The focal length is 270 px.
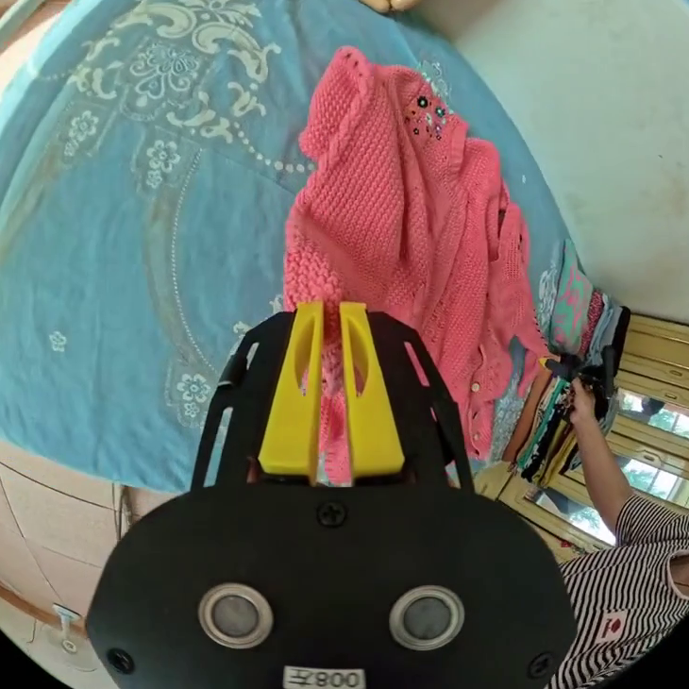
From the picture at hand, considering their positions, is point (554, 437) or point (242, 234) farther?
point (554, 437)

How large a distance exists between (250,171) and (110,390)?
328mm

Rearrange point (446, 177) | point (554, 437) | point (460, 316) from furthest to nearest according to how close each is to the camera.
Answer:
point (554, 437)
point (460, 316)
point (446, 177)

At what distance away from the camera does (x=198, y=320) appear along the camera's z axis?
29.3 centimetres

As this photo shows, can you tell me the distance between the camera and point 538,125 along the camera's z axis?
0.482m

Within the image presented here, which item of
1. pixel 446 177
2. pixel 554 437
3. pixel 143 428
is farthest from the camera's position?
pixel 554 437

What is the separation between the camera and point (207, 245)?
273mm

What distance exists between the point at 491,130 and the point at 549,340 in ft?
2.851

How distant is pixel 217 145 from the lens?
23.8 cm

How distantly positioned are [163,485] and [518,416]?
1.171 metres

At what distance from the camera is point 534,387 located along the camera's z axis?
3.056 ft

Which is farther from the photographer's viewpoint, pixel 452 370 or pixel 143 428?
pixel 452 370

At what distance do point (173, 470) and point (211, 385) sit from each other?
155mm

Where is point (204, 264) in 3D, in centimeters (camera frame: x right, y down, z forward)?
(-16.6, -9.1, 27.8)

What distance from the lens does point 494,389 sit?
0.687 m

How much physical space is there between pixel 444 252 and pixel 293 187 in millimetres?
300

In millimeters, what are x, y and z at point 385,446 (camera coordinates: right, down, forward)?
(11, 28, 71)

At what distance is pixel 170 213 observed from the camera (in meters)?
0.239

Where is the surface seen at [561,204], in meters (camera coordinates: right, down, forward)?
(0.890, -0.531, 0.765)

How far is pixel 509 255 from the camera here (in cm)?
57.2

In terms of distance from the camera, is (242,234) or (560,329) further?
(560,329)

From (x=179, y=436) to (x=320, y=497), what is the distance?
353 mm

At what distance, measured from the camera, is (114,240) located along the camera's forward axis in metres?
0.213
